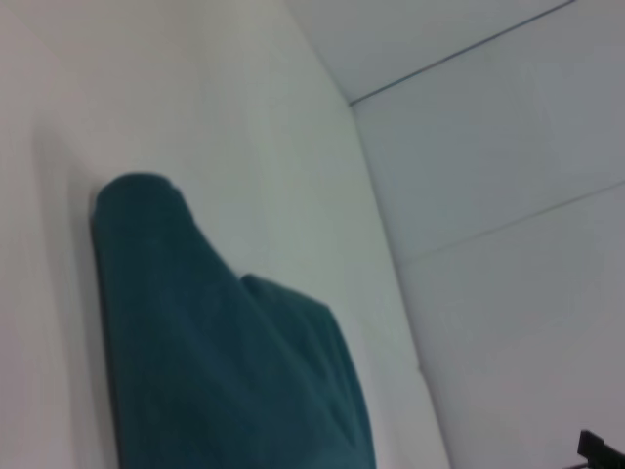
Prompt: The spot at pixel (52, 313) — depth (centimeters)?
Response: 26.3

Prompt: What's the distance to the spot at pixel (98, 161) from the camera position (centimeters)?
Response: 33.8

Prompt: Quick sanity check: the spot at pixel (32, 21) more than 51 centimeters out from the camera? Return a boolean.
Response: False

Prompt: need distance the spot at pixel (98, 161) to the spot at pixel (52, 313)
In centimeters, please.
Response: 10.7

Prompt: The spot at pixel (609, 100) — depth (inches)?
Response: 36.4

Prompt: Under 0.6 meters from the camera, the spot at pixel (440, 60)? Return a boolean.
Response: False

